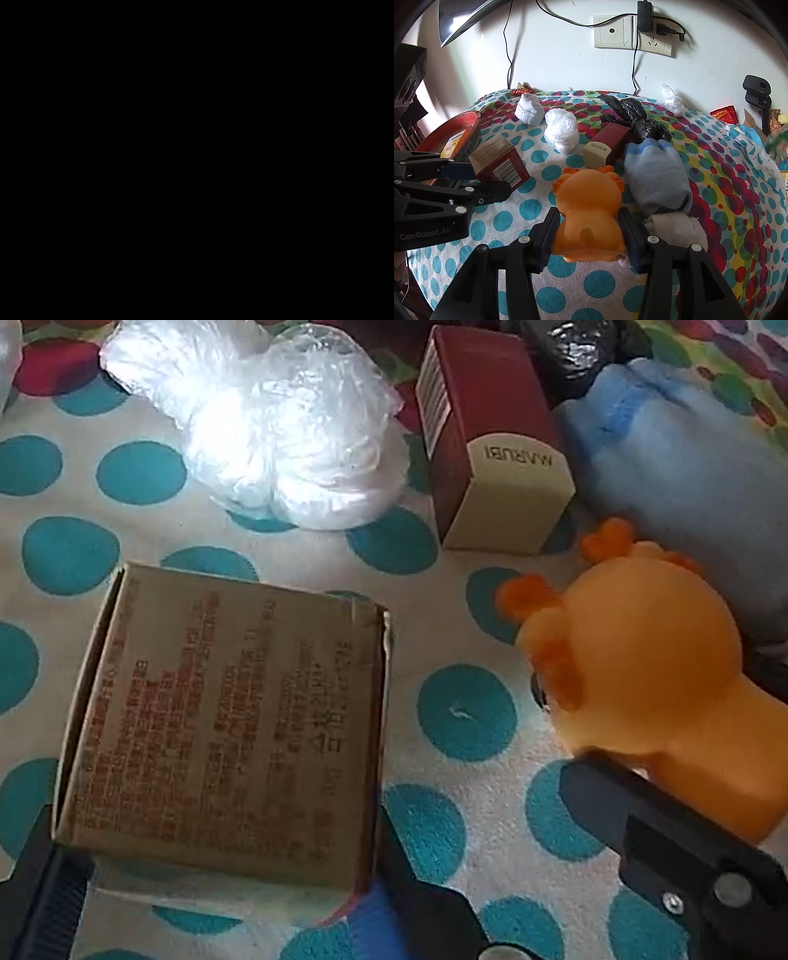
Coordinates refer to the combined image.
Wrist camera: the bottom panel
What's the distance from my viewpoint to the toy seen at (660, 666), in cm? 14.4 centimeters
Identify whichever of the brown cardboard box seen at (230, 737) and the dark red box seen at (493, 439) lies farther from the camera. the dark red box
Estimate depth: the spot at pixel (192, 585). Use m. 0.107 meters
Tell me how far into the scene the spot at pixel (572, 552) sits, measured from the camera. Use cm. 20.8 centimeters
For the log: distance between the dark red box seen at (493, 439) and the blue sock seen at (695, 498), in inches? 2.3 inches
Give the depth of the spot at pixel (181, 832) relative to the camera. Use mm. 90 millimeters
